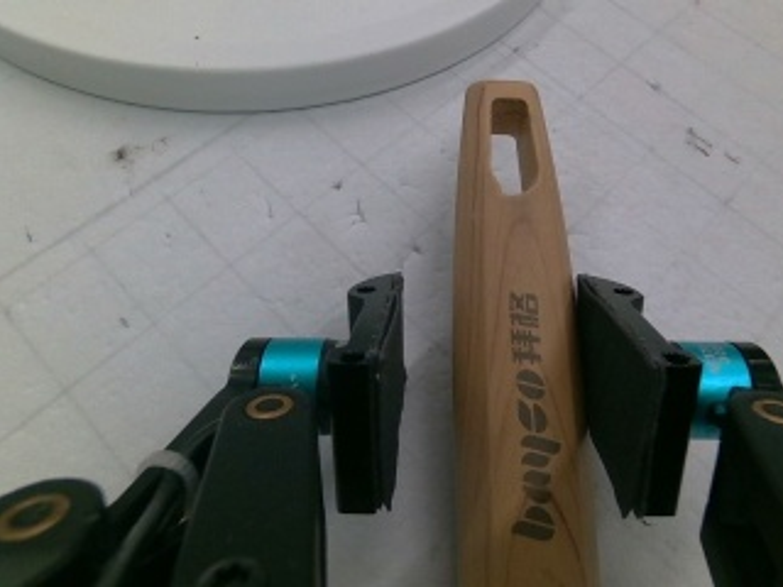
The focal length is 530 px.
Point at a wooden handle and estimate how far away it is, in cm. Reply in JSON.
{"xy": [522, 483], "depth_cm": 8.1}
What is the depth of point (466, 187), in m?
0.108
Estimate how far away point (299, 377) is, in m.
0.076
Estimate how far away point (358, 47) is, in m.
0.134
